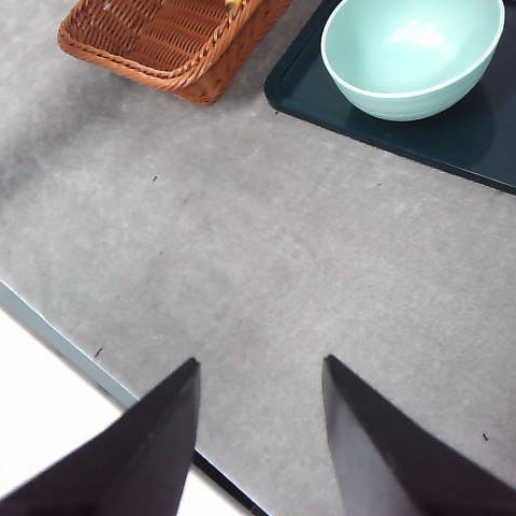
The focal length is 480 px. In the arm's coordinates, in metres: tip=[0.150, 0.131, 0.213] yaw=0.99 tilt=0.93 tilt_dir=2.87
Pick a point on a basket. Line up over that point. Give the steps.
Basket: at (182, 47)
Spot straight below the gripper: (380, 457)
Error right in the image ~ -0.149 m
Error up in the image ~ 0.376 m
Image right, in the arm's axes = (cos(yaw), sin(yaw)) = (cos(0.99), sin(0.99)) = (0.549, 0.836)
Image up, in the arm's axes = (-sin(yaw), cos(yaw)) = (-0.836, 0.549)
Move = error right * image right + error up * image up = -0.149 * (0.549, 0.836) + 0.376 * (-0.836, 0.549) = (-0.396, 0.082) m
Goal = tip + move = (0.150, 0.131) + (-0.396, 0.082) = (-0.246, 0.213) m
Distance to move = sqrt((-0.396)**2 + 0.082**2) = 0.404 m
Lined up before moving (within 0.02 m)? 0.404 >= 0.02, so no
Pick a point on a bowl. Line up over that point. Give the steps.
Bowl: at (404, 58)
Spot straight below the gripper: (380, 457)
Error right in the image ~ 0.051 m
Error up in the image ~ 0.290 m
Image right, in the arm's axes = (cos(yaw), sin(yaw)) = (cos(0.99), sin(0.99)) = (0.549, 0.836)
Image up, in the arm's axes = (-sin(yaw), cos(yaw)) = (-0.836, 0.549)
Move = error right * image right + error up * image up = 0.051 * (0.549, 0.836) + 0.290 * (-0.836, 0.549) = (-0.214, 0.202) m
Goal = tip + move = (0.150, 0.131) + (-0.214, 0.202) = (-0.064, 0.333) m
Distance to move = sqrt((-0.214)**2 + 0.202**2) = 0.294 m
Lined up before moving (within 0.02 m)? 0.294 >= 0.02, so no
